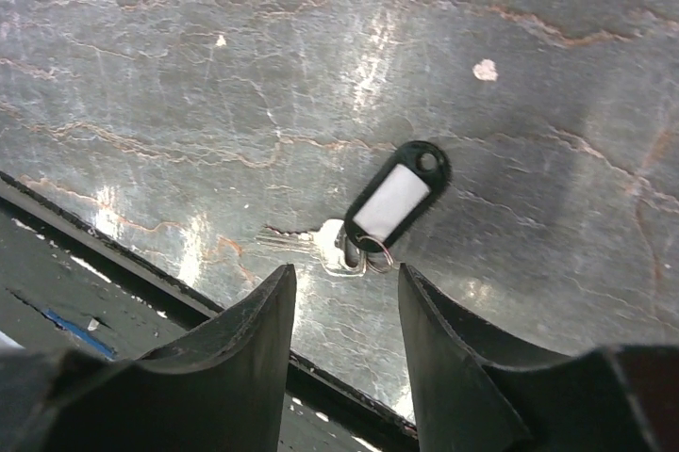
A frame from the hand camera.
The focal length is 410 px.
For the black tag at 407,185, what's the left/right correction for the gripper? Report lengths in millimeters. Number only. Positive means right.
22
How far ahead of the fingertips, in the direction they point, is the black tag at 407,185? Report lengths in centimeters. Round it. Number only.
2
